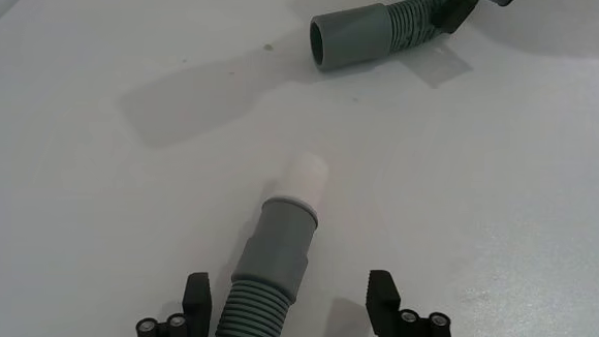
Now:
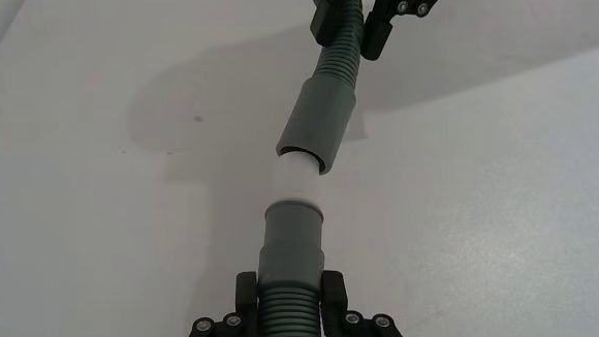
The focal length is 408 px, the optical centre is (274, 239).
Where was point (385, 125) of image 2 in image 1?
[465, 99]
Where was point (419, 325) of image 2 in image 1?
[459, 305]
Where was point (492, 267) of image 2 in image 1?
[552, 266]
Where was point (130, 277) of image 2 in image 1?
[162, 181]
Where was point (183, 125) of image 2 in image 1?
[252, 50]
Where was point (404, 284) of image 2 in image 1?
[451, 259]
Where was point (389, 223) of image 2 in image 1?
[449, 195]
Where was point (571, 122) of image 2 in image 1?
out of view
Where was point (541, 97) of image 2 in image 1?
out of view
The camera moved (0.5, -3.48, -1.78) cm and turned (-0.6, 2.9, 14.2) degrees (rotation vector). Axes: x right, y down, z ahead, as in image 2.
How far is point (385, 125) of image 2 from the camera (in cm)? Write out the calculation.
In image 1: (465, 99)
Lens distortion: small
With the camera's turn undone = (465, 99) rotated by (0.6, -2.9, -14.2) degrees = (402, 58)
Shift in y = 58 − 125 = -67 px
Pixels from centre = 58 − 239 = -181 px
Depth = (focal length × move down − pixels from centre × move ahead) ÷ shift = (408 × (-3.48) − (-181) × (-1.78)) ÷ (-67) = (-1419.84 − 322.18) ÷ (-67) = -1742.02 ÷ (-67) = 26.0 cm
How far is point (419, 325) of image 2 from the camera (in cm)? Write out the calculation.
In image 1: (459, 305)
Lens distortion: small
With the camera's turn undone = (459, 305) rotated by (0.6, -2.9, -14.2) degrees = (444, 256)
Shift in y = 256 − 325 = -69 px
Pixels from centre = 256 − 239 = 17 px
Depth = (focal length × move down − pixels from centre × move ahead) ÷ shift = (408 × (-3.48) − 17 × (-1.78)) ÷ (-69) = (-1419.84 − (-30.26)) ÷ (-69) = -1389.58 ÷ (-69) = 20.1 cm
